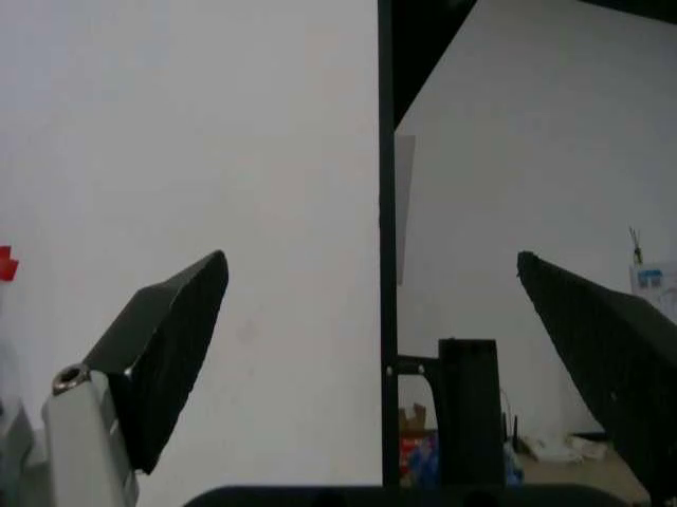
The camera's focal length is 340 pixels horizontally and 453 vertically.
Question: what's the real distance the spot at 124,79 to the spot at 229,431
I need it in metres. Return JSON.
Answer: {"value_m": 0.4}

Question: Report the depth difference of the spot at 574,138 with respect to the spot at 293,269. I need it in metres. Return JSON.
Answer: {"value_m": 1.7}

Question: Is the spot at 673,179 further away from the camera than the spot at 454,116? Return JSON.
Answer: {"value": true}

